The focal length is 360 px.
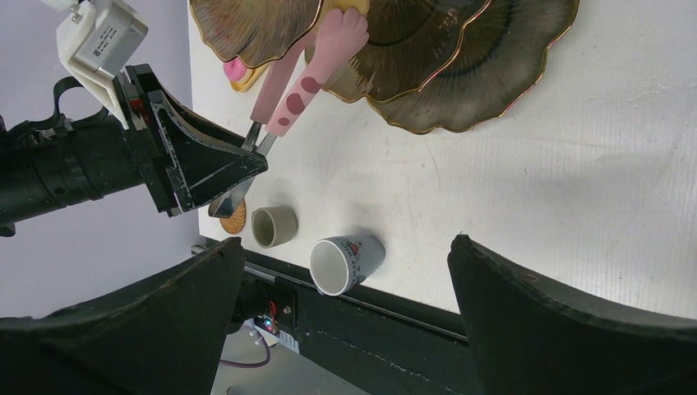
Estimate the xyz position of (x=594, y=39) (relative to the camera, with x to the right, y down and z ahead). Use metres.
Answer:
(0.213, -0.139, 0.305)

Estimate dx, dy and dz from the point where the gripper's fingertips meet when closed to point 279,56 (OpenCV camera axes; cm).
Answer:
(-3.9, -10.1, 5.5)

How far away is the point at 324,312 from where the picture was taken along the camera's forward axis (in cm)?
57.7

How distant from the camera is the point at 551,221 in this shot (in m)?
0.341

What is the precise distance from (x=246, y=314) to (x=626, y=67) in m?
0.638

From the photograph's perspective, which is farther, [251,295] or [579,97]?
[251,295]

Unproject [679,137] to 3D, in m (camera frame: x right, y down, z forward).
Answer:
(0.258, -0.050, 0.275)

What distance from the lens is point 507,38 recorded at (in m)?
0.340

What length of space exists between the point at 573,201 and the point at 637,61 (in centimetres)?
12.4

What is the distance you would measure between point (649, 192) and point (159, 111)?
1.262ft

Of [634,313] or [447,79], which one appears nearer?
[634,313]

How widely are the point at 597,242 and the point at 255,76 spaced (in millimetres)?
566

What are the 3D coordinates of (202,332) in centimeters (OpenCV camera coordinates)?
(-4.4, 4.0, 10.7)

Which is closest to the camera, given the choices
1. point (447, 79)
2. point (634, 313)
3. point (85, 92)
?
point (634, 313)

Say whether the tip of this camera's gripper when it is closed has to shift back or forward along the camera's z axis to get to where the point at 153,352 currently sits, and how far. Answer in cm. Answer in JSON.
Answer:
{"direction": "back", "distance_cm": 6.9}

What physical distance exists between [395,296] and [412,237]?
9.1cm

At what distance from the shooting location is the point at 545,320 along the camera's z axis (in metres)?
0.077

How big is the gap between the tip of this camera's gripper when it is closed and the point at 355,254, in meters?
0.278

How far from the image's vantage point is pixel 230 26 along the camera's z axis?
0.233 meters

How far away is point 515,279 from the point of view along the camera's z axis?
0.095 meters

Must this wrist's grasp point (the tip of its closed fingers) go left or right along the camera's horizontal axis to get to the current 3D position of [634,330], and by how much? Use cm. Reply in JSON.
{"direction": "right", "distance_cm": 4.5}

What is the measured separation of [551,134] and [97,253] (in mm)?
870

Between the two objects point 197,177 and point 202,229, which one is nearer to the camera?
point 197,177

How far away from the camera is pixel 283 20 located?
0.207 meters

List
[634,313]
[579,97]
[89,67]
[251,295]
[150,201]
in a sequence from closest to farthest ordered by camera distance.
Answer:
1. [634,313]
2. [89,67]
3. [579,97]
4. [251,295]
5. [150,201]

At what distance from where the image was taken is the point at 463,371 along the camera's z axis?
1.381 feet

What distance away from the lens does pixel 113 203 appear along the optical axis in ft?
2.527
